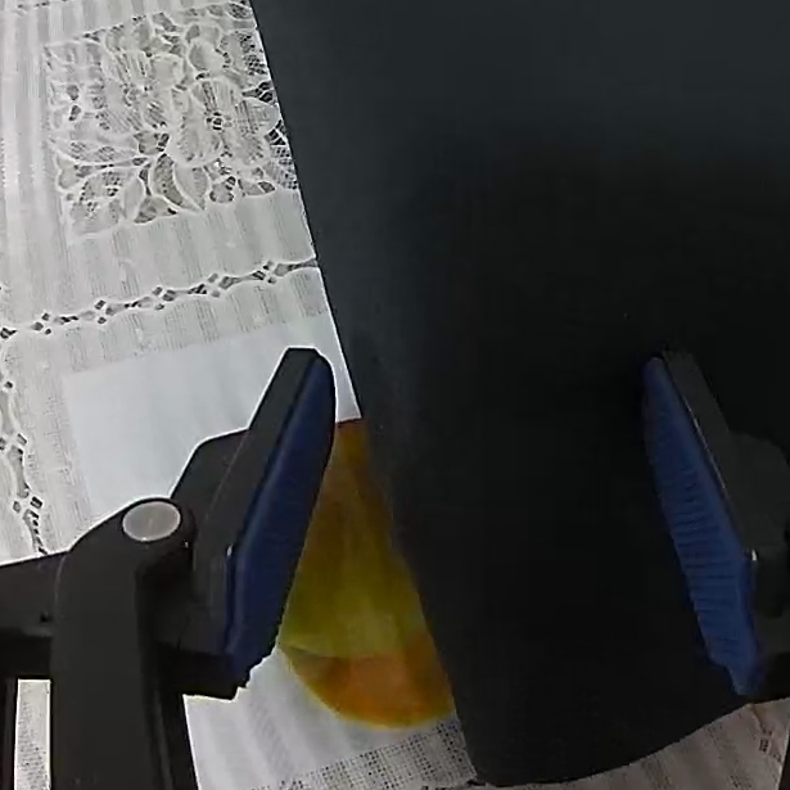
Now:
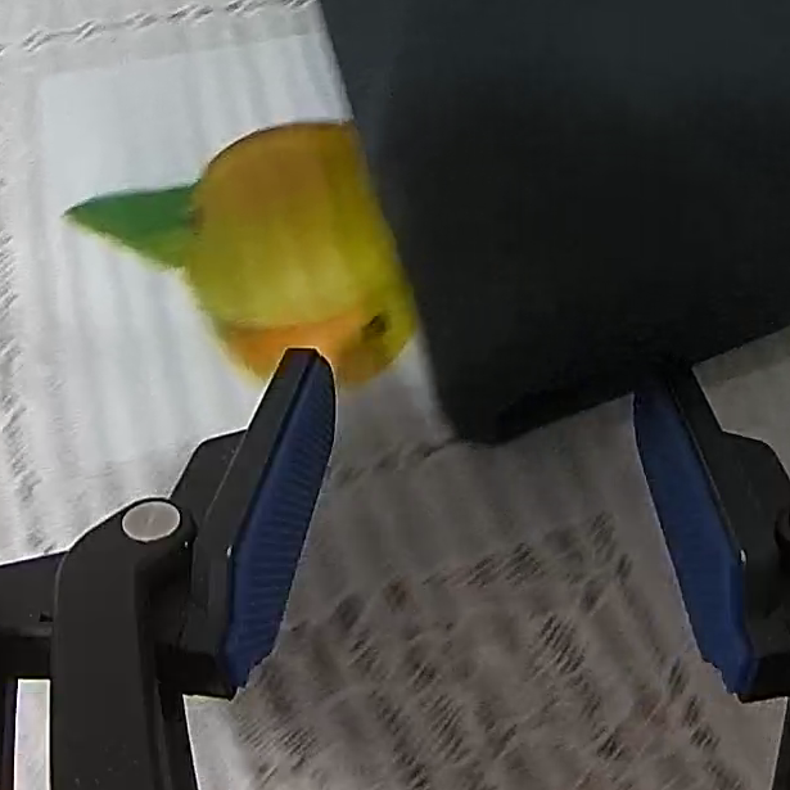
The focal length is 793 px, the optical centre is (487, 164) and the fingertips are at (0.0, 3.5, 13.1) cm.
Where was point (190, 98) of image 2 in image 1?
[232, 400]
